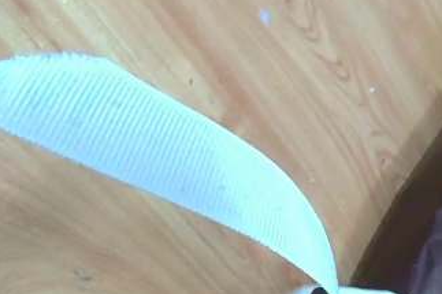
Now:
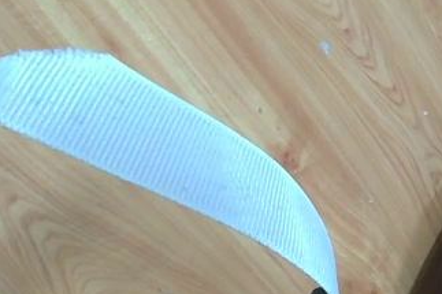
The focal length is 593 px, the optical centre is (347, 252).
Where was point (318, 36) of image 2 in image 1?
[256, 4]
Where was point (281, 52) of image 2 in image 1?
[215, 20]
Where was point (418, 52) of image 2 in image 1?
[365, 25]
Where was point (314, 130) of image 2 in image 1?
[250, 104]
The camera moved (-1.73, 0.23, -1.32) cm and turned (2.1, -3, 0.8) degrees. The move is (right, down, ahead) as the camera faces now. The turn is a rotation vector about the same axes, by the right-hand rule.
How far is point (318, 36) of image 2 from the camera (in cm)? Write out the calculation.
In image 1: (256, 4)
Lens distortion: small
With the camera's turn undone = (256, 4) rotated by (-2.1, 3, -0.8) degrees = (285, 32)
Shift in x = 285 - 318 = -33 px
Pixels from centre = 285 - 347 = -62 px
Depth = (focal length × move right - pixels from centre × move ahead) / shift = (593 × (-1.73) - (-62) × (-1.32)) / (-33) = (-1025.89 - 81.84) / (-33) = -1107.73 / (-33) = 33.6 cm
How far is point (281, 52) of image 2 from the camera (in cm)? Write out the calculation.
In image 1: (215, 20)
Lens distortion: small
With the camera's turn undone = (215, 20) rotated by (-2.1, 3, -0.8) degrees = (246, 49)
Shift in x = 246 - 281 = -35 px
Pixels from centre = 246 - 347 = -101 px
Depth = (focal length × move right - pixels from centre × move ahead) / shift = (593 × (-1.73) - (-101) × (-1.32)) / (-35) = (-1025.89 - 133.32) / (-35) = -1159.21 / (-35) = 33.1 cm
